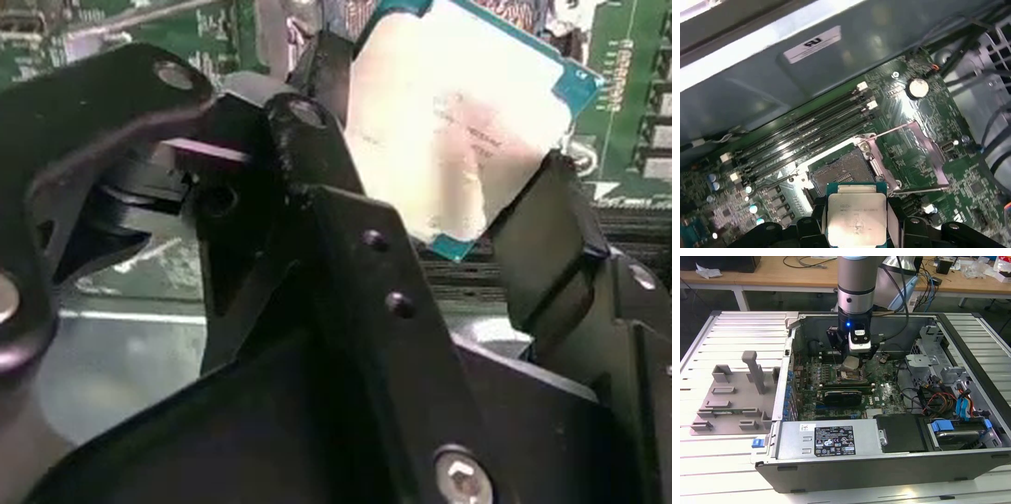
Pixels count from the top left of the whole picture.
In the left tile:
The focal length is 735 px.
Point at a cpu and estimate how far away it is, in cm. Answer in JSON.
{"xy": [472, 123], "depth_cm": 14.3}
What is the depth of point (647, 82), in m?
0.21
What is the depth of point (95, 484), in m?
0.06
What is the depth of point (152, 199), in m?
0.10
